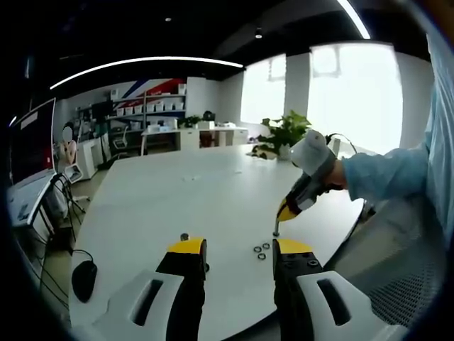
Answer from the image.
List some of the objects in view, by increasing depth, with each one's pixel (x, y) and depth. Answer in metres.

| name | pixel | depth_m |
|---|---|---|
| white desk | [230, 198] | 0.531 |
| green potted plant | [286, 131] | 0.948 |
| white desk | [187, 139] | 2.907 |
| green potted plant | [191, 121] | 3.282 |
| white storage bin | [150, 107] | 4.167 |
| white storage bin | [181, 87] | 4.533 |
| white storage bin | [169, 106] | 4.553 |

